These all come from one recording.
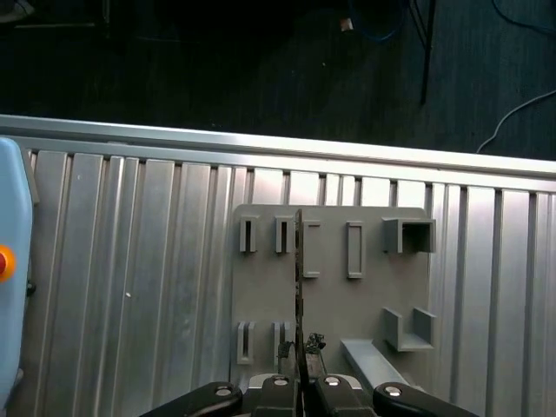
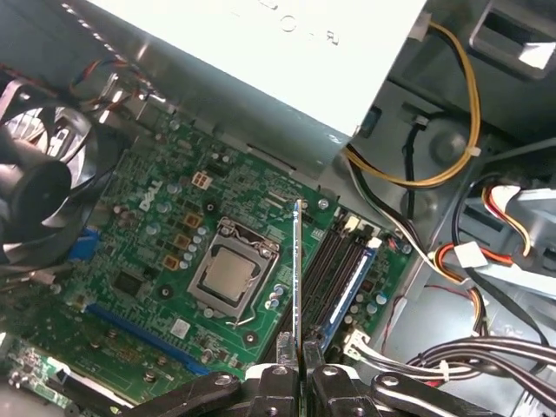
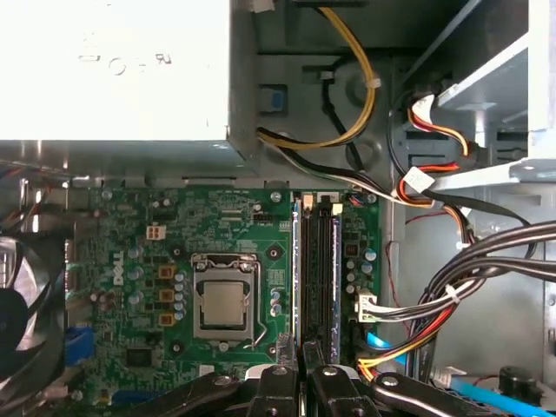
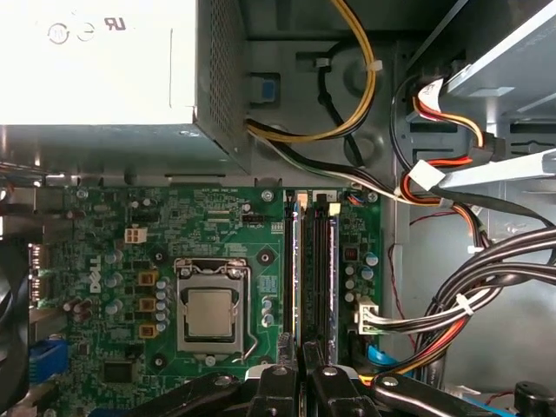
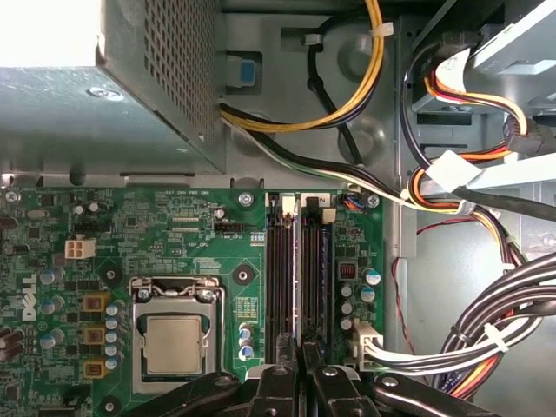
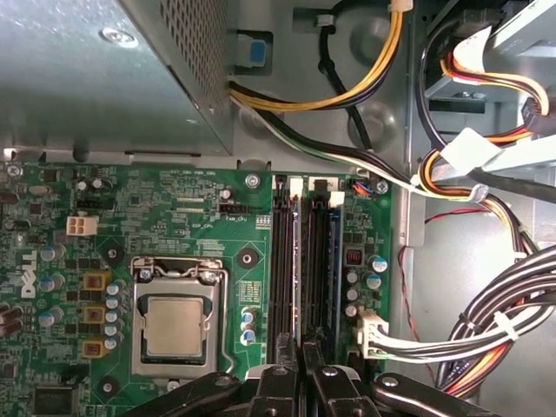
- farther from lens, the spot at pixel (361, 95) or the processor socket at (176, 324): processor socket at (176, 324)
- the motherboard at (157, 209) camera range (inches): 7.6
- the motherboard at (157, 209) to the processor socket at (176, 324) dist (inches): 2.5
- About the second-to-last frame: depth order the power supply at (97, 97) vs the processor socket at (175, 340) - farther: processor socket
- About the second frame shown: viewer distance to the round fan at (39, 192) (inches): 6.6
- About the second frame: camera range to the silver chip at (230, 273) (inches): 10.4
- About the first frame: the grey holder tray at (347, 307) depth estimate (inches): 14.3
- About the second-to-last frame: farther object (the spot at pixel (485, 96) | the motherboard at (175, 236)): motherboard at (175, 236)
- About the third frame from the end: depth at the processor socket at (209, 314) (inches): 9.3
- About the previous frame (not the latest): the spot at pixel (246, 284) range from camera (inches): 7.7
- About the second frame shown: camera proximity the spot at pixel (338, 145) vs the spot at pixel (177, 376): spot at pixel (338, 145)
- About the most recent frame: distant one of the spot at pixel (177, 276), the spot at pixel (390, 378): spot at pixel (177, 276)
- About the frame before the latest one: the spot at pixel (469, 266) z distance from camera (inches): 8.4
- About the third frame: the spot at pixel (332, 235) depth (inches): 10.0
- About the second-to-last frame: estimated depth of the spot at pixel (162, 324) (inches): 7.5
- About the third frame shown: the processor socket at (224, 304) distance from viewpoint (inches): 10.3
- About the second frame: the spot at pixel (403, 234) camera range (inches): 10.4
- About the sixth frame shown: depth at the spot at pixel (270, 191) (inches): 7.6
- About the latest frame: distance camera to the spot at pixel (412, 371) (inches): 8.1
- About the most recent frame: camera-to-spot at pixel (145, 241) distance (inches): 7.6
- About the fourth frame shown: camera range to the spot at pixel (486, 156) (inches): 6.4
